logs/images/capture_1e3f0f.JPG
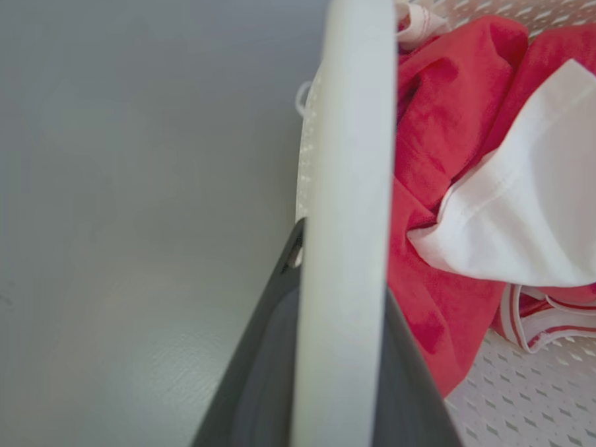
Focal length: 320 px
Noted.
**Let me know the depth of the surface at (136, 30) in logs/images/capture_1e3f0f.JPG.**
143mm

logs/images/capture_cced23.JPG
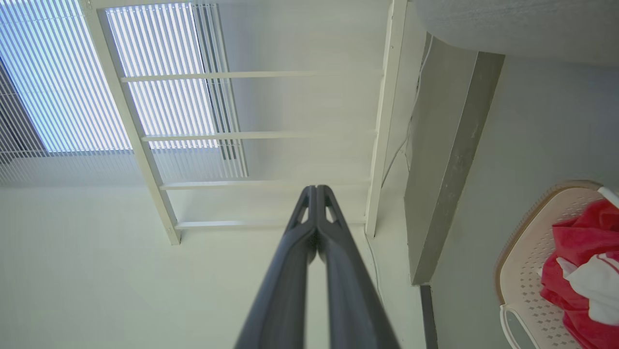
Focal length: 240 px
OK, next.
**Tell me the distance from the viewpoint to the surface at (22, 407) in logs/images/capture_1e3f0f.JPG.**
156mm

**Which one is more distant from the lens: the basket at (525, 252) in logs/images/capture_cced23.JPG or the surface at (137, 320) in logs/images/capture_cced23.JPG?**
the surface at (137, 320) in logs/images/capture_cced23.JPG

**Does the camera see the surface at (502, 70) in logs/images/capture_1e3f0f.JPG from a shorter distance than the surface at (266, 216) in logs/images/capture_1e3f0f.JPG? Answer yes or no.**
yes

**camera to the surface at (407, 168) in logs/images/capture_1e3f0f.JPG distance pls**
120mm

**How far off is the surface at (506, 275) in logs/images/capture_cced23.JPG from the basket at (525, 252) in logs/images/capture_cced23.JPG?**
57mm

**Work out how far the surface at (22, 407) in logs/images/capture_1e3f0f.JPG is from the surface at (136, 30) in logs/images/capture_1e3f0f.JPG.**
187mm

